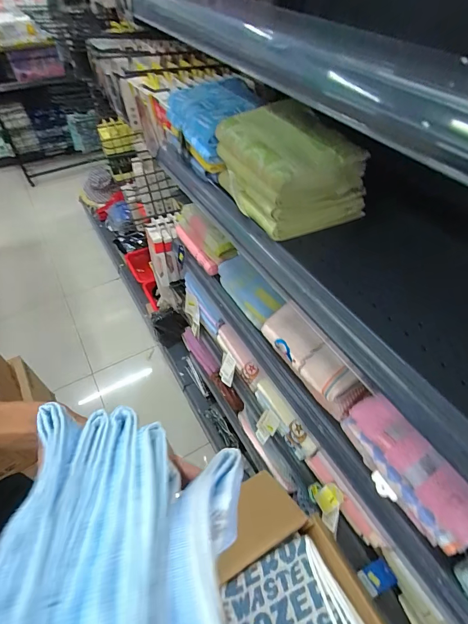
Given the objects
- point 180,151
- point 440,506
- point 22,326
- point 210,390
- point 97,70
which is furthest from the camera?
point 22,326

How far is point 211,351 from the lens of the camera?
41.25 inches

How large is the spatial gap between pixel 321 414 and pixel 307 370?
0.092m

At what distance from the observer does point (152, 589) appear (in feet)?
0.609

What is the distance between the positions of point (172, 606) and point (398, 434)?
0.358 m

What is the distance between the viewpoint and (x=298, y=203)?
0.461 m

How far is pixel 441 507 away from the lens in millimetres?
400

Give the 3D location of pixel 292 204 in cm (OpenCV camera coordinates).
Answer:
(8.2, -14.9, 45.9)

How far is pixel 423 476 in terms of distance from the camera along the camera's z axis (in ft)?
1.363

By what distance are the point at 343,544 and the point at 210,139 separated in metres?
0.794

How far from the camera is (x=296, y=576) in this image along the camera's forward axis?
1.819ft

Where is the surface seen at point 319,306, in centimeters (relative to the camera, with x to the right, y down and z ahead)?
(11.0, -0.7, 42.5)

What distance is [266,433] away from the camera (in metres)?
0.793

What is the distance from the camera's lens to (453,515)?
1.288 ft

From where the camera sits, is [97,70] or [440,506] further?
[97,70]

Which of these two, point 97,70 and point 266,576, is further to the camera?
point 97,70

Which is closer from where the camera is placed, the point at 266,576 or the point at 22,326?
the point at 266,576

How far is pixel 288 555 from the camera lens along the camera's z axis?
1.854ft

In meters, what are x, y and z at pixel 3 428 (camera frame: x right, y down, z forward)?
(-0.239, 0.121, 0.343)

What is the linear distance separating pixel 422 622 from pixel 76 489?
2.218 feet

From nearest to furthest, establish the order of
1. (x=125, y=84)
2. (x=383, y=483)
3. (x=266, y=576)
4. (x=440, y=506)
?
1. (x=440, y=506)
2. (x=383, y=483)
3. (x=266, y=576)
4. (x=125, y=84)

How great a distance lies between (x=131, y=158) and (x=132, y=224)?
0.686 m

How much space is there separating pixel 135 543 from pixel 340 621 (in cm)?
53.7
